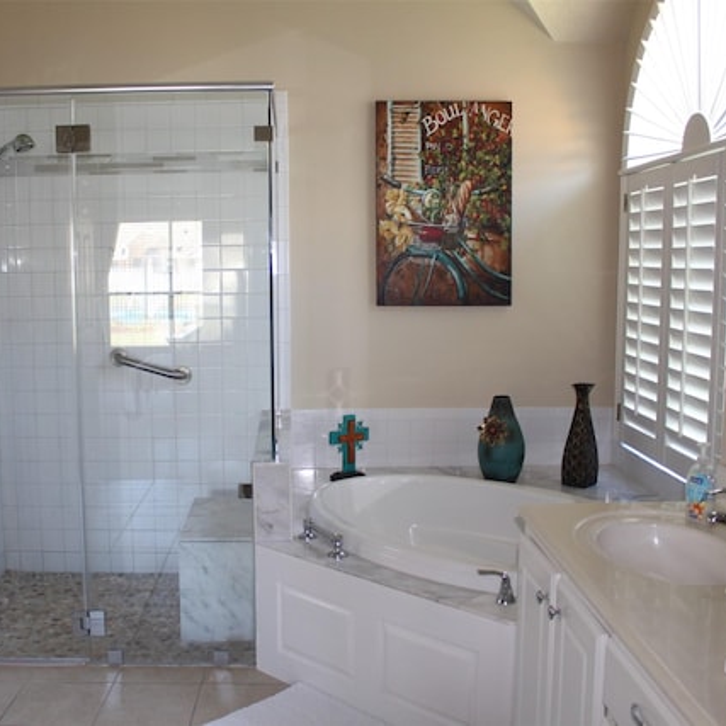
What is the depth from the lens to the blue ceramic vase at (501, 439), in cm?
347.5
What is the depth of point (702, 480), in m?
2.088
